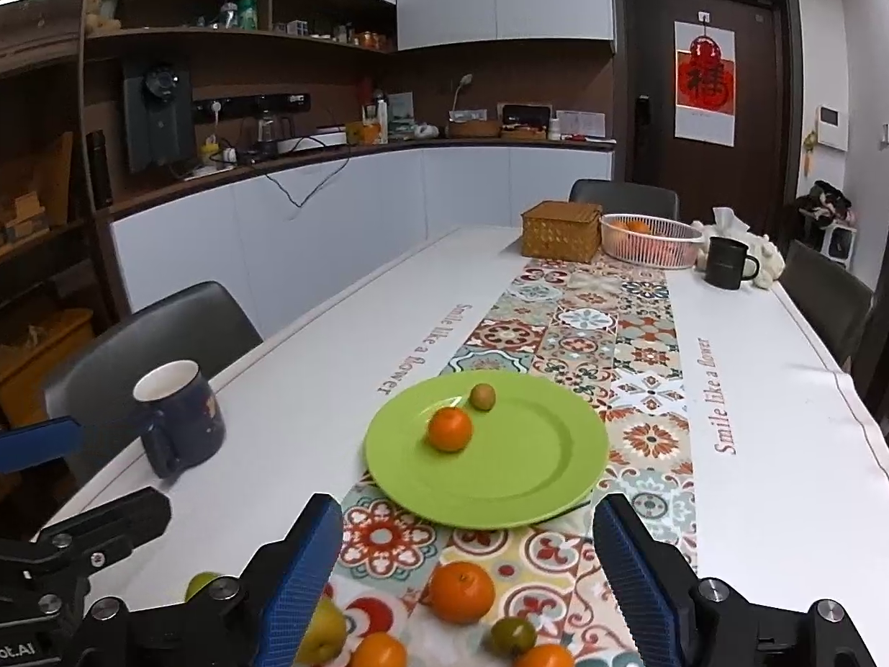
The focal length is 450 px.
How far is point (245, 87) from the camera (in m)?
1.331
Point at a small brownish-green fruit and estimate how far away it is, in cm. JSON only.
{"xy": [482, 397], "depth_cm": 44.8}
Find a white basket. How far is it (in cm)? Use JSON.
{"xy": [652, 239], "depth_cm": 86.9}
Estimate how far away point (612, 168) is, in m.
1.767
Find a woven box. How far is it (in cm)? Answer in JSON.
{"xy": [561, 231], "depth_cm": 91.1}
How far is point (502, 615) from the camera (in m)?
0.267
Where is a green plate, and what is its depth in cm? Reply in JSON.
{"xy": [533, 459], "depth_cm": 39.3}
